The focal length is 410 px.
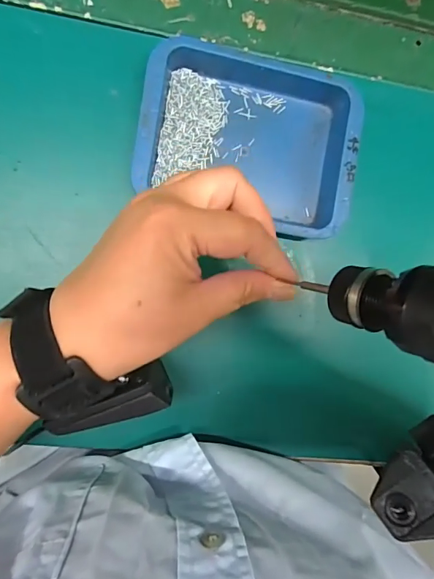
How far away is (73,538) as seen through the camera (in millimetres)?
193

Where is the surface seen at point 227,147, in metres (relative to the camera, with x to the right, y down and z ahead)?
(0.008, -0.106, 0.308)

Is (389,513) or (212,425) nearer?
(389,513)

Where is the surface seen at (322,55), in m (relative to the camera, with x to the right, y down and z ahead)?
(0.083, -0.184, 0.324)

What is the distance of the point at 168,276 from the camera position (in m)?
0.18

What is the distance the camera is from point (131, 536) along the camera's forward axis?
0.19m

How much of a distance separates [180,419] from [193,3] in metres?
0.31

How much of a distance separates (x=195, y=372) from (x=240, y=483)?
3.81 inches

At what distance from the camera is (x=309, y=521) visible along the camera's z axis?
0.23 metres

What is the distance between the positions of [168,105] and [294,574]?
0.29 meters

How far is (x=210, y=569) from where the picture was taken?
0.592ft

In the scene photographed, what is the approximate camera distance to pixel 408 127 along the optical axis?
33.5cm

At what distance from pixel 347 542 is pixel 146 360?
0.14m

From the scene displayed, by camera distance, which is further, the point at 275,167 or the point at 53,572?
the point at 275,167

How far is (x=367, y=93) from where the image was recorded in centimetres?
33.1

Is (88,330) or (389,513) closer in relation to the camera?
(389,513)

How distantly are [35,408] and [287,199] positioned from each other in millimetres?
229

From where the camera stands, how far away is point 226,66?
30.4 centimetres

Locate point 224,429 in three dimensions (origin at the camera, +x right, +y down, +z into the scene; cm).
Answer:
(0.6, 11.0, 32.3)

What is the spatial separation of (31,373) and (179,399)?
15.5 centimetres

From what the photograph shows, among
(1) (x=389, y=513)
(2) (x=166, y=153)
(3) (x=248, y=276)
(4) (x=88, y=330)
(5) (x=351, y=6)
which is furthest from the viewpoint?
(5) (x=351, y=6)

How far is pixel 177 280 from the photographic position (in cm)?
18.4

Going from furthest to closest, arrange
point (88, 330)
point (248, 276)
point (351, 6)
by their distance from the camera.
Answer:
point (351, 6) > point (248, 276) > point (88, 330)
